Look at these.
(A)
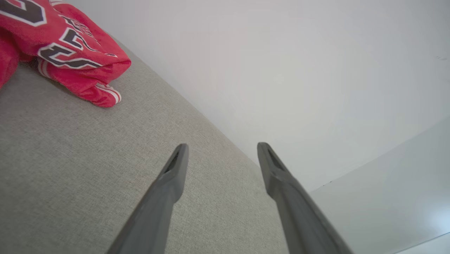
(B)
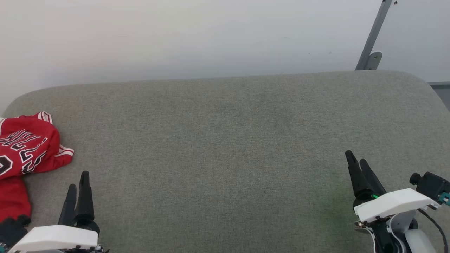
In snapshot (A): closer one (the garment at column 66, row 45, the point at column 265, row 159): the point at column 265, row 159
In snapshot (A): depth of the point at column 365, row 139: 65.9 cm
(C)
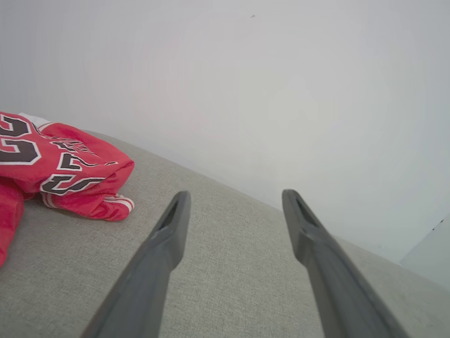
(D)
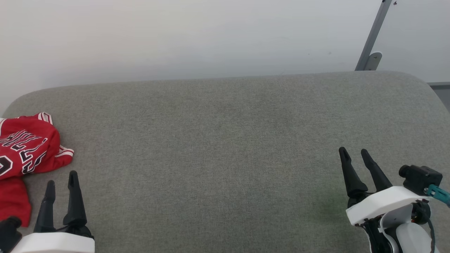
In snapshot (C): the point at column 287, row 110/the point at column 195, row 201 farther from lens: the point at column 287, row 110
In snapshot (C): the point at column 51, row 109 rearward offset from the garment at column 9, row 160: 41.1 cm
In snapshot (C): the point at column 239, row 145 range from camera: 61.1 cm
